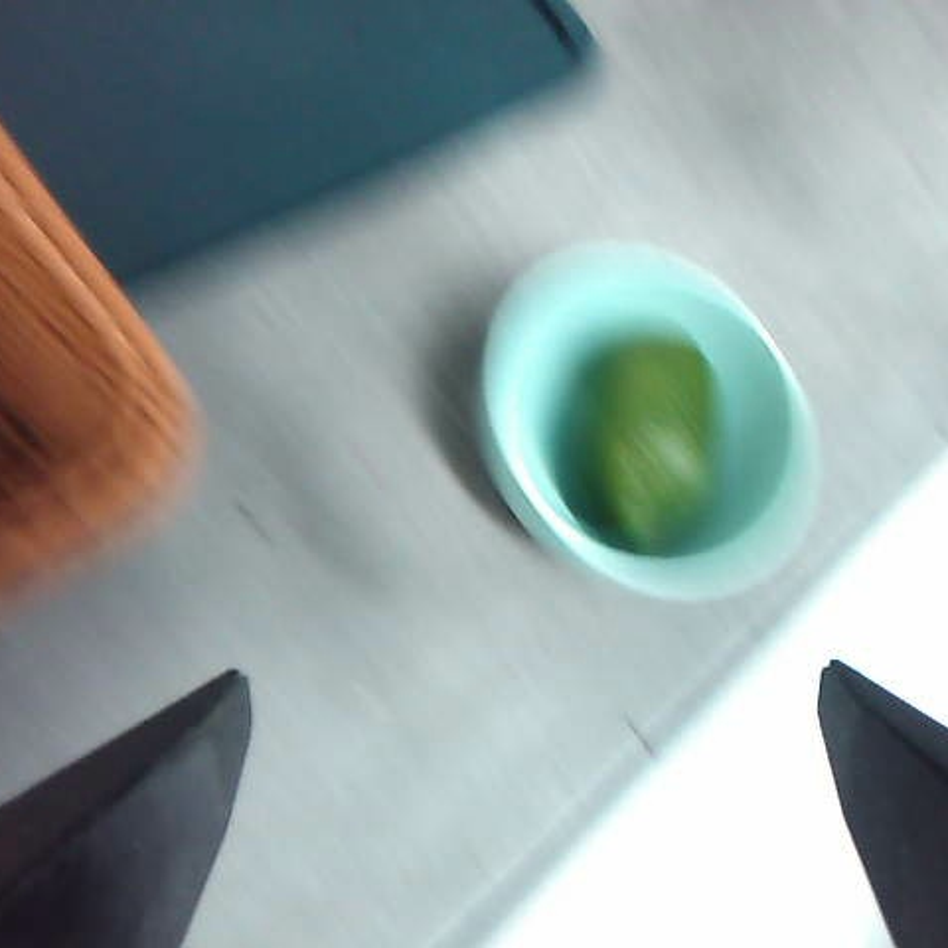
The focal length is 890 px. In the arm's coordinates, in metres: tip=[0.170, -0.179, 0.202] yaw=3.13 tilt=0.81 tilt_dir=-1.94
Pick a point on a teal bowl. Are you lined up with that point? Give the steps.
Teal bowl: pixel (595, 297)
Going straight down, the gripper lands at: (343, 776)
Error right in the picture ≈ 0.073 m
Error up in the picture ≈ 0.169 m
Picture right, in the arm's axes = (cos(yaw), sin(yaw)) = (cos(3.13), sin(3.13)) = (-1.000, 0.012)
Picture up, in the arm's axes = (-sin(yaw), cos(yaw)) = (-0.012, -1.000)
Move = error right × picture right + error up × picture up = 0.073 × (-1.000, 0.012) + 0.169 × (-0.012, -1.000) = (-0.075, -0.168) m
Target = tip + move = (0.170, -0.179) + (-0.075, -0.168) = (0.095, -0.347) m
Length of the move = √((-0.075)² + (-0.168)²) = 0.184 m
Lined up (within 0.02 m)? 0.184 ≥ 0.02, so no
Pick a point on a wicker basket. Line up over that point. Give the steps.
Wicker basket: pixel (42, 415)
Going straight down, the gripper lands at: (343, 776)
Error right in the picture ≈ -0.100 m
Error up in the picture ≈ 0.099 m
Picture right, in the arm's axes = (cos(yaw), sin(yaw)) = (cos(3.13), sin(3.13)) = (-1.000, 0.012)
Picture up, in the arm's axes = (-sin(yaw), cos(yaw)) = (-0.012, -1.000)
Move = error right × picture right + error up × picture up = -0.100 × (-1.000, 0.012) + 0.099 × (-0.012, -1.000) = (0.099, -0.100) m
Target = tip + move = (0.170, -0.179) + (0.099, -0.100) = (0.269, -0.279) m
Length of the move = √(0.099² + (-0.100)²) = 0.141 m
Lined up to begin with (within 0.02 m)? 0.141 ≥ 0.02, so no
